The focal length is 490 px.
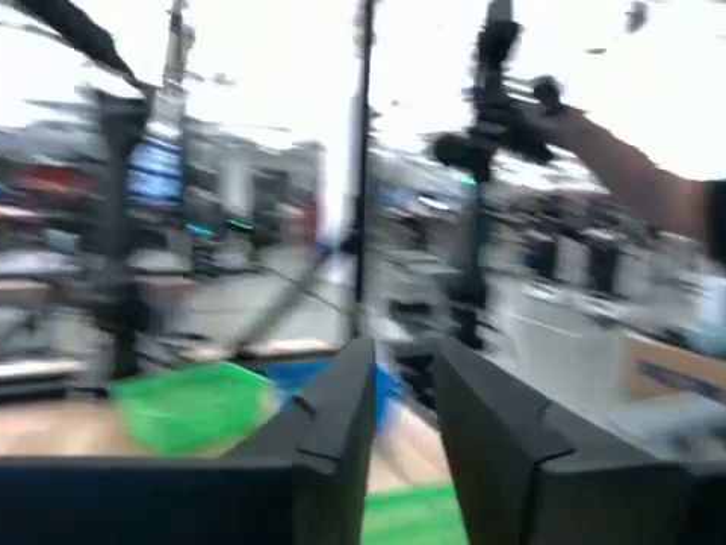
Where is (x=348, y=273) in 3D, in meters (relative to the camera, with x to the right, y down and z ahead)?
(-0.023, 0.001, 0.787)

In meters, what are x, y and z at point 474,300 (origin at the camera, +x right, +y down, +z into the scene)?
(0.194, 0.049, 0.855)

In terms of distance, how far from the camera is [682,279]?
3245 mm

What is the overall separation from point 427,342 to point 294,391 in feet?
1.077

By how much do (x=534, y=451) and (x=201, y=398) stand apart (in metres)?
0.670

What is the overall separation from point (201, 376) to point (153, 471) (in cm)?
69.0

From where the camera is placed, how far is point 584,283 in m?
3.426

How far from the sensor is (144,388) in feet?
2.000

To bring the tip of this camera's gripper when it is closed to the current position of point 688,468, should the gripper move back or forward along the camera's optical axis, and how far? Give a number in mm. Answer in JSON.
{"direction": "back", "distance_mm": 74}

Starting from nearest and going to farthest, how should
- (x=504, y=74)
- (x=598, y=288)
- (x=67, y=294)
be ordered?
1. (x=504, y=74)
2. (x=67, y=294)
3. (x=598, y=288)

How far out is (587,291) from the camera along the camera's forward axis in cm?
341.9

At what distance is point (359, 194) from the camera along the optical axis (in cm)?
75.9

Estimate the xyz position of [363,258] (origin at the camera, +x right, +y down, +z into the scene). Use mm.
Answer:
(1, -23, 778)

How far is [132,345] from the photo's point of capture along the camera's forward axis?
71.4 centimetres

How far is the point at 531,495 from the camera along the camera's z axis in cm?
5.9

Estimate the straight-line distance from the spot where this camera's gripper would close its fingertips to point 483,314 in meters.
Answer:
0.786

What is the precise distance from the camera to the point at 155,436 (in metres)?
0.535

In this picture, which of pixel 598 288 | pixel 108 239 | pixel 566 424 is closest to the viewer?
pixel 566 424

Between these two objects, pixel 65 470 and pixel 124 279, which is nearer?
pixel 65 470

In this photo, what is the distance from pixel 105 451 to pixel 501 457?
1.922 feet

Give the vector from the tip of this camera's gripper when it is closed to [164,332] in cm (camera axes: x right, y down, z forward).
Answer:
(-31.3, 7.1, 63.4)

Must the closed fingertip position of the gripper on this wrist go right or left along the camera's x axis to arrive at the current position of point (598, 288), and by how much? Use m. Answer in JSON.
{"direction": "right", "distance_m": 1.637}

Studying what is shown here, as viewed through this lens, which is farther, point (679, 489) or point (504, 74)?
point (504, 74)

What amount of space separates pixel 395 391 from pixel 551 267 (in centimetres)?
312.6

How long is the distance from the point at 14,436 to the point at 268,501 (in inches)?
26.75

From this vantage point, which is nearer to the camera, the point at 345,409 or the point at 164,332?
the point at 345,409

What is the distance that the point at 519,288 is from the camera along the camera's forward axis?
3559mm
